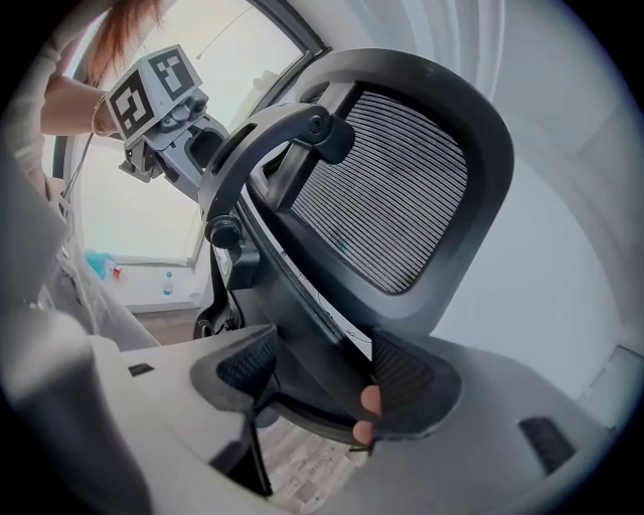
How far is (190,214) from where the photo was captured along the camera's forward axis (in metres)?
0.77

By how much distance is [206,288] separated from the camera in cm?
78.3

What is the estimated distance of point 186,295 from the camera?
756 millimetres

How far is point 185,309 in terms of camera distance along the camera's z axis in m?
0.76

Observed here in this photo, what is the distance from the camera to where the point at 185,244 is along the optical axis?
83.2cm

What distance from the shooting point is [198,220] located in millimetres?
805
